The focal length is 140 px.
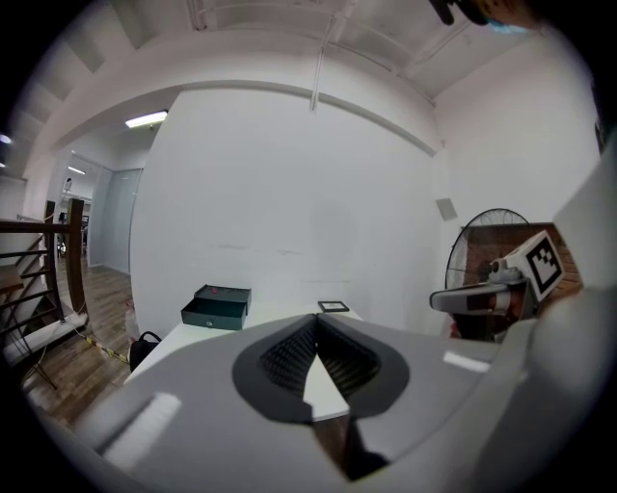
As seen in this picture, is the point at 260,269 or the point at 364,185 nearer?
the point at 260,269

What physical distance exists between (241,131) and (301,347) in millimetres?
990

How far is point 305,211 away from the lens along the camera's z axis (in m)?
0.757

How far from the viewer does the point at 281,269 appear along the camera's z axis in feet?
2.414

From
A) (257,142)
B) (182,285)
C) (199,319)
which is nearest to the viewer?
(199,319)

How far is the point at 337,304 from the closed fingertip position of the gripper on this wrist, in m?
0.734

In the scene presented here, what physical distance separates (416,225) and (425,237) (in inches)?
5.85

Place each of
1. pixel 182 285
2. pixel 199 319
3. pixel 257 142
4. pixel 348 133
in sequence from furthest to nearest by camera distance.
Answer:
pixel 348 133 > pixel 257 142 > pixel 182 285 > pixel 199 319

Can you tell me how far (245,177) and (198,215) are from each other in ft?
1.016

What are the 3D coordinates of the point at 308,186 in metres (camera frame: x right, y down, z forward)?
(-0.013, -0.325, 0.755)

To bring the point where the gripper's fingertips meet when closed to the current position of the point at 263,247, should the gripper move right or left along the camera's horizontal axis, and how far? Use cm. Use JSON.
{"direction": "left", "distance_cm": 24.3}

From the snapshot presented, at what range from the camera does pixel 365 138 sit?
0.844 metres

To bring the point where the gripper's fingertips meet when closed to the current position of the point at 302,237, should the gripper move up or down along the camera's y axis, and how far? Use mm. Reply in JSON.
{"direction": "up", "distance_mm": 99}

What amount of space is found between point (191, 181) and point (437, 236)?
5.991ft

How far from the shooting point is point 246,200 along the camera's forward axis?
68.1 cm

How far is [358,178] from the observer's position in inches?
32.70

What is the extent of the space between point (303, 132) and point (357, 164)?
38.6 cm

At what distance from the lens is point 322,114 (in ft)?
2.503

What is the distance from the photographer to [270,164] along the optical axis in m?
0.701

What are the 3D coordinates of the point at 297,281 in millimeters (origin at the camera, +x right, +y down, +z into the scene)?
(-69, 191, 759)

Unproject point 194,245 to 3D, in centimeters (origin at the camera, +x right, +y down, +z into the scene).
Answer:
(-58.7, -0.4, 62.2)

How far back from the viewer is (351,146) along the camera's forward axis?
0.816 meters

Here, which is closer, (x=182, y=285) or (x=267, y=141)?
(x=182, y=285)

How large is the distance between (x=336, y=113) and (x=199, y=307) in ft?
4.547

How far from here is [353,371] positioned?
0.202ft

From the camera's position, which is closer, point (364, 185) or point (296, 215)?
point (296, 215)

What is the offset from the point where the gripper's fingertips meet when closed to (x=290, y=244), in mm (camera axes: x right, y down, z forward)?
(-110, -63, 634)
